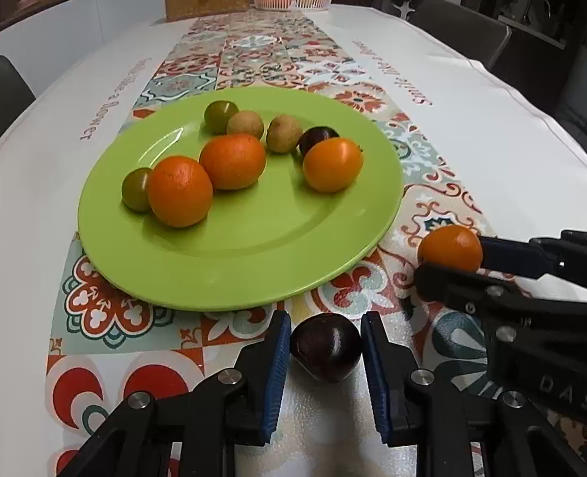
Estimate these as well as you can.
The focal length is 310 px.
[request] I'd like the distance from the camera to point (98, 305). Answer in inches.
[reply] About 5.8 in.
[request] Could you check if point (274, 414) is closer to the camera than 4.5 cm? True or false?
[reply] False.
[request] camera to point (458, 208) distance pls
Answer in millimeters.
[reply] About 195 mm.
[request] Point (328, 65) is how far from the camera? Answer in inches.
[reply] About 14.5 in.
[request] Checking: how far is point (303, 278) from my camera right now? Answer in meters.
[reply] About 0.137 m.
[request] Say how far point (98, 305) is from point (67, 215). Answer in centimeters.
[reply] About 9.8 cm.
